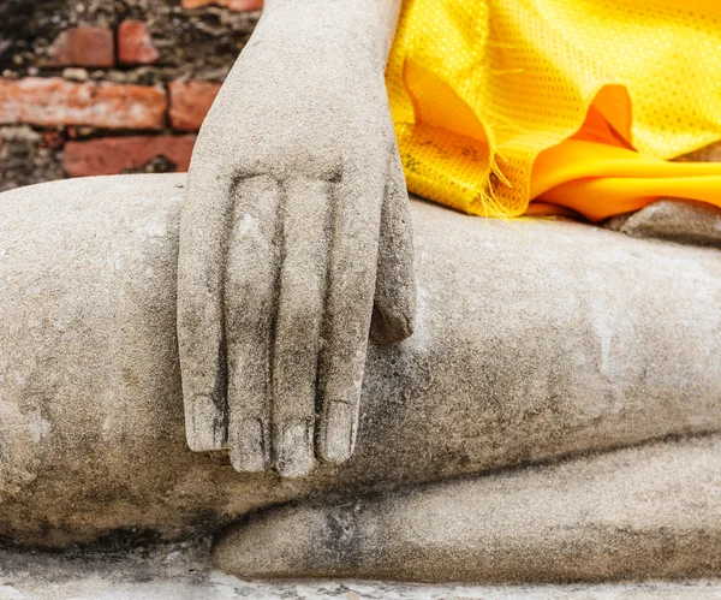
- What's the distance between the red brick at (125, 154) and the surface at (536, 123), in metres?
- Approximately 0.85 m.
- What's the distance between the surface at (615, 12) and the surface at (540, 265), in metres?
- Approximately 0.41 m.
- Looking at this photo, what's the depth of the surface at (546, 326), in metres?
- It's 1.36 m away.
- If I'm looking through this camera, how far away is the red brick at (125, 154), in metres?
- The red brick at (125, 154) sits about 2.21 m away.
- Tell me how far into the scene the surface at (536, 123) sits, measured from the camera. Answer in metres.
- About 1.57 m.
